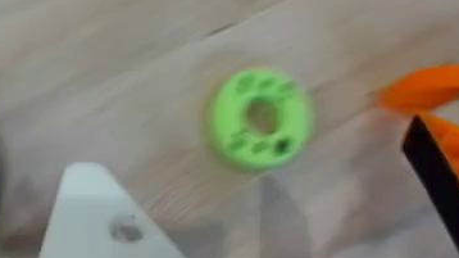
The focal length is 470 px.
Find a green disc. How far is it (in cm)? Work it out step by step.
Location: (259, 114)
Edges: (224, 84), (295, 155)
Size in pixels = sqrt((295 - 224)^2 + (155 - 84)^2) = 100 px
Actual size ≈ 9.2 cm
Distance = focal length * actual size / size in pixels = 470 * 9.2 / 100 = 43.2 cm
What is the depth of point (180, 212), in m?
0.404
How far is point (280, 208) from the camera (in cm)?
42.1
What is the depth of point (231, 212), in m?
0.412
